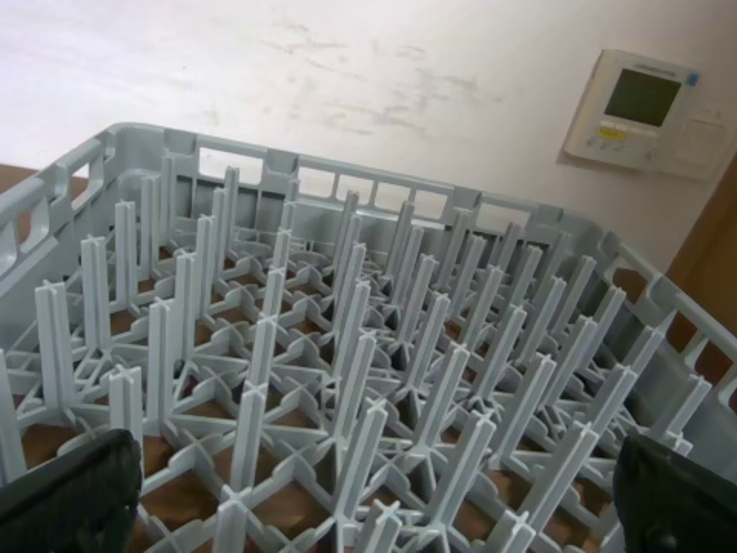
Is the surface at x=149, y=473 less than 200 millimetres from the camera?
No.
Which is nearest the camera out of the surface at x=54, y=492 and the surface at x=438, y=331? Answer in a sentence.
Between the surface at x=54, y=492 and the surface at x=438, y=331, the one that comes first in depth is the surface at x=54, y=492.
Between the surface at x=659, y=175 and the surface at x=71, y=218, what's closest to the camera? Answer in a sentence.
Between the surface at x=71, y=218 and the surface at x=659, y=175, the nearer to the camera turns out to be the surface at x=71, y=218.
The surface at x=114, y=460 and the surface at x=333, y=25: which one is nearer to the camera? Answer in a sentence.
Of the two, the surface at x=114, y=460 and the surface at x=333, y=25, the one nearest the camera is the surface at x=114, y=460.
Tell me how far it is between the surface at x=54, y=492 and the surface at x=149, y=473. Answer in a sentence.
Measured in 3D, the distance from the surface at x=54, y=492 to the surface at x=149, y=473 is 215 millimetres.
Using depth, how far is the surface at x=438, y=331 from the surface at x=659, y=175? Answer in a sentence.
In the real scene, the surface at x=438, y=331 and the surface at x=659, y=175 are separated by 521 millimetres, point to point.
